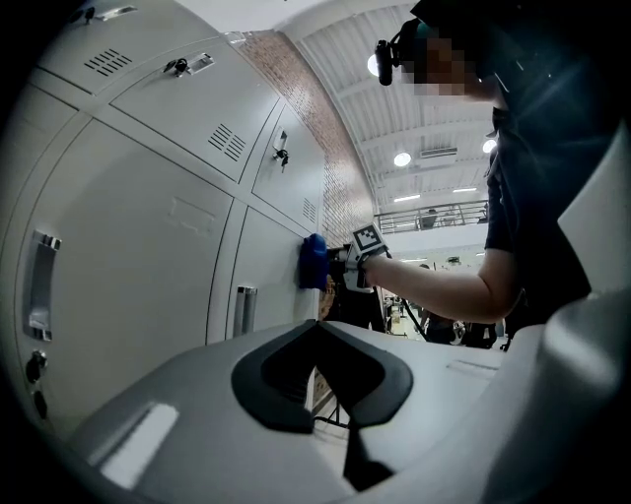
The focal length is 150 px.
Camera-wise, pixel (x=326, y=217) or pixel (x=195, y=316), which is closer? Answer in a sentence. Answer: Pretty sure it's pixel (x=195, y=316).
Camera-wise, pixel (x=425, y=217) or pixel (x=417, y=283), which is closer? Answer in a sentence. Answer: Pretty sure it's pixel (x=417, y=283).
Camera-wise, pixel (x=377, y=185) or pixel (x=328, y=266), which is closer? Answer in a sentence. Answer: Pretty sure it's pixel (x=328, y=266).
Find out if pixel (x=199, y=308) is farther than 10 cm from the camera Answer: Yes.
